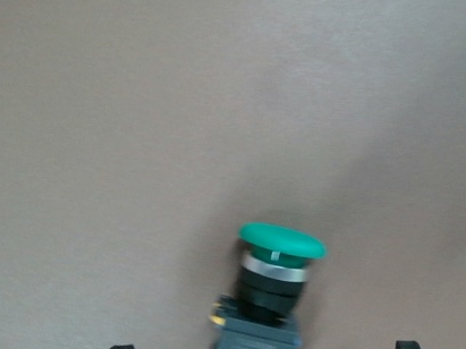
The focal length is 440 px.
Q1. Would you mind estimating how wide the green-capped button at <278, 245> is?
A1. 16mm

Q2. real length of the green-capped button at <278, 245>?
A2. 36mm

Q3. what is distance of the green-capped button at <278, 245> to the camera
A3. 179mm

